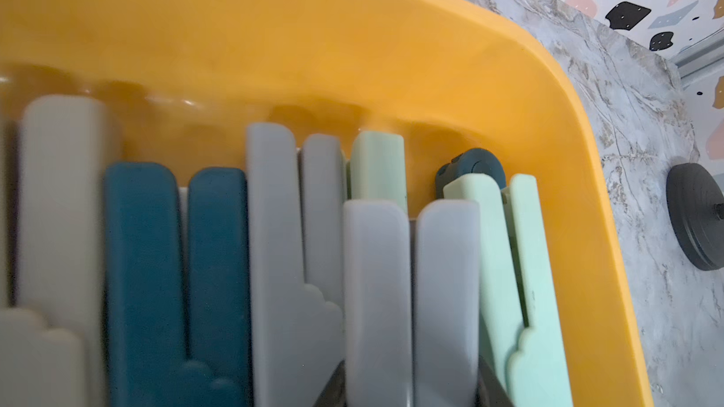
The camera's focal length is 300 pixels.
- How far must I push the gripper forward so the fingertips line up with the yellow box at (x=491, y=67) in cm?
- around 7.2 centimeters
- Sideways distance, fingertips to the yellow box at (x=491, y=67) in cm?
- 3.6 centimeters to the right
